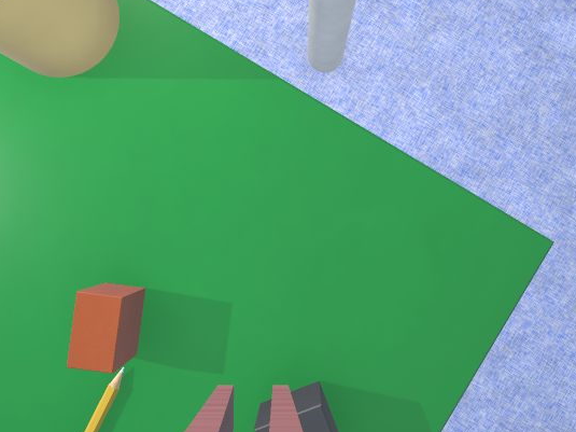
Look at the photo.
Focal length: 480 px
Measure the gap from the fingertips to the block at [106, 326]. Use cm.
18.0 centimetres
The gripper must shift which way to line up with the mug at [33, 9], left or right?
left
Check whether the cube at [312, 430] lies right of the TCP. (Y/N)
Y
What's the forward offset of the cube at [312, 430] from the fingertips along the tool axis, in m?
0.140 metres
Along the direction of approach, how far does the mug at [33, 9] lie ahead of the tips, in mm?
111 millimetres
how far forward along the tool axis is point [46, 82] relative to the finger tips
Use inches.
7.8 inches
